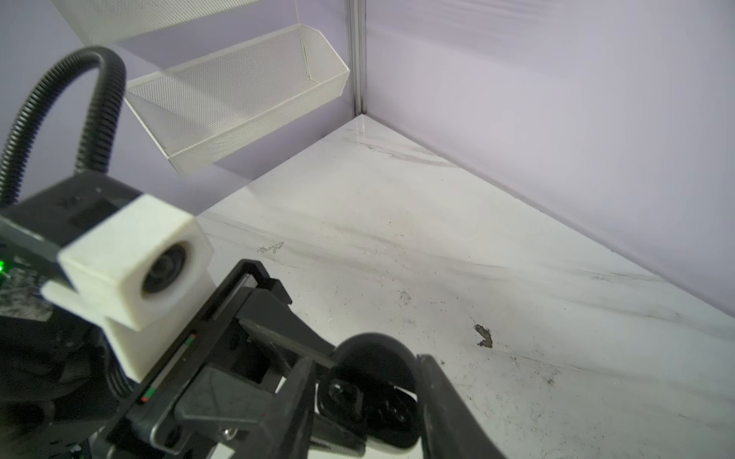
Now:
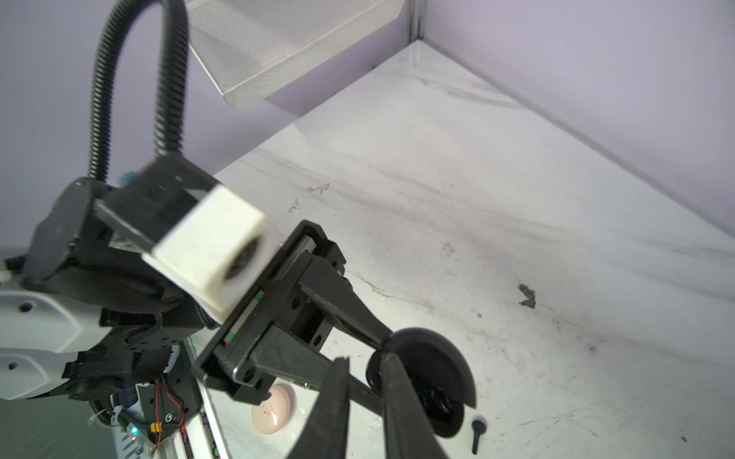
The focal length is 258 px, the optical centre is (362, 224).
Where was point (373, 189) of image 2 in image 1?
[328, 244]
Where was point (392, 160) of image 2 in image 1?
[345, 216]
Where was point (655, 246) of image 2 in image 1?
[579, 275]
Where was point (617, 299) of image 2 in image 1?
[560, 328]
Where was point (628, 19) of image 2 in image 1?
[518, 99]
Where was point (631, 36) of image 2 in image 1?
[523, 110]
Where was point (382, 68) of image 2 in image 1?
[331, 136]
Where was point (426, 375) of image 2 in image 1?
moved
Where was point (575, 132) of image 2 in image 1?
[499, 184]
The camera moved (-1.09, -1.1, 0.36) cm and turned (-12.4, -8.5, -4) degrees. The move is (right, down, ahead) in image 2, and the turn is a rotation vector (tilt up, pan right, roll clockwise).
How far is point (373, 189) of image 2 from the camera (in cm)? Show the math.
Same point in image 1: (328, 244)
Lens distortion: small
With the camera's turn undone = (328, 244) rotated by (12.4, 8.5, 4) degrees = (367, 187)
Parallax in x = 367 - 373 = -6 px, too small to triangulate
Depth ≈ 47.1 cm
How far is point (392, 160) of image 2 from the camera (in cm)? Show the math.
Same point in image 1: (345, 216)
Lens distortion: small
With the camera's turn undone = (345, 216) rotated by (12.4, 8.5, 4) degrees = (386, 159)
Parallax in x = 386 - 392 = -6 px, too small to triangulate
Depth ≈ 49.3 cm
